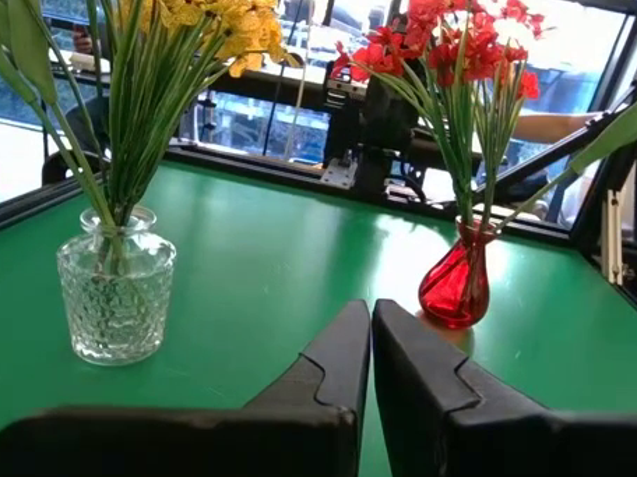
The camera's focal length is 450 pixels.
The Euclidean distance from the surface at (193, 274) to the surface at (24, 336) measures 16.1 cm.
The surface at (77, 239) appears at a camera distance of 33.1 cm.
Looking through the camera, the surface at (24, 336) is about 33.9 cm away.
Looking through the camera, the surface at (10, 162) is about 296.1 cm away.
Of the surface at (137, 258) and the surface at (584, 406), the one farther from the camera is the surface at (584, 406).
The distance from the surface at (486, 115) to the surface at (137, 258) is 33.3 cm.
